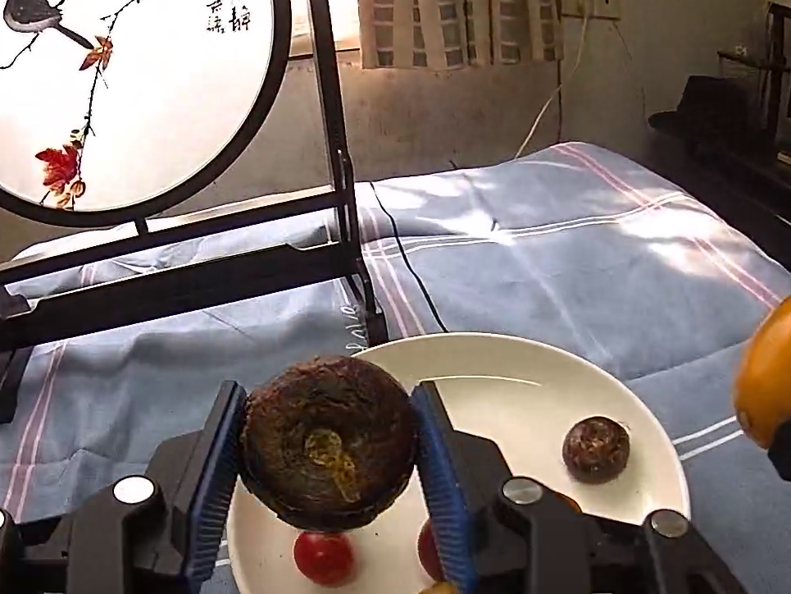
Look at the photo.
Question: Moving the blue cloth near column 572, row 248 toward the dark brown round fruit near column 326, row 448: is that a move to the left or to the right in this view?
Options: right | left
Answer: left

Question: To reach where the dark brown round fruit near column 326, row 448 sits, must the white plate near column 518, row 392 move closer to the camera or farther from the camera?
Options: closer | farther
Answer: closer

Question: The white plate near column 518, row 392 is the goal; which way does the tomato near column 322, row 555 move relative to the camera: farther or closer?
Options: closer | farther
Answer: farther

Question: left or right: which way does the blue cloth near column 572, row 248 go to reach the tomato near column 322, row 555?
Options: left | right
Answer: left

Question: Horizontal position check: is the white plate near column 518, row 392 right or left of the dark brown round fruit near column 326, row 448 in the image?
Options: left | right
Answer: right

